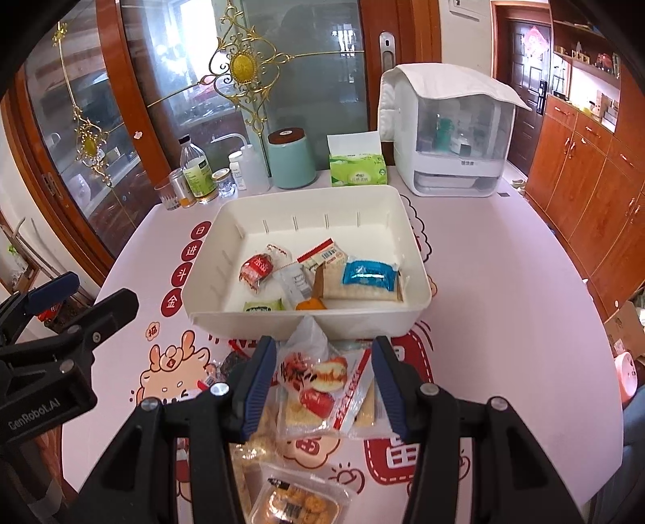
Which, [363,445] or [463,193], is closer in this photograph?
[363,445]

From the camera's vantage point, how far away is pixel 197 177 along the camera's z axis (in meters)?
0.540

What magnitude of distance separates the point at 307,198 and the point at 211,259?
193 mm

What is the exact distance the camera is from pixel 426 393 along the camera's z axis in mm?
73

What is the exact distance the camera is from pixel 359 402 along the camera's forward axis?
0.220m

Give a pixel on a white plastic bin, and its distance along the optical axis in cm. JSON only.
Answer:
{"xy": [306, 194], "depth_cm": 40.9}

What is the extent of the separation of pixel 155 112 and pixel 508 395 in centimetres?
97.6

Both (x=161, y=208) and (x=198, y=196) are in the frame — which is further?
(x=161, y=208)

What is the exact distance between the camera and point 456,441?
0.165 feet

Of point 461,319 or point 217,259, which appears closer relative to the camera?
point 461,319

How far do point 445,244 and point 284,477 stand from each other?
0.437 m

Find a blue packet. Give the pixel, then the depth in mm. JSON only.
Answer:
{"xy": [369, 274], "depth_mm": 332}

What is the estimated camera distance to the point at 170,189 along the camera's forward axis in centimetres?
56.7

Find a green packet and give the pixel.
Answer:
(262,306)

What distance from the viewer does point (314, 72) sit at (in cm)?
44.2

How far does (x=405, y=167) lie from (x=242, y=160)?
373mm

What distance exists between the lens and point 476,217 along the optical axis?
448 millimetres

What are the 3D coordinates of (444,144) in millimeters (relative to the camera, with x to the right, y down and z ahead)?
(243, -269, 401)

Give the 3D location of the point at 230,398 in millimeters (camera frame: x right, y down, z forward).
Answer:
(-32, 42, 74)

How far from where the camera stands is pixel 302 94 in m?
0.488
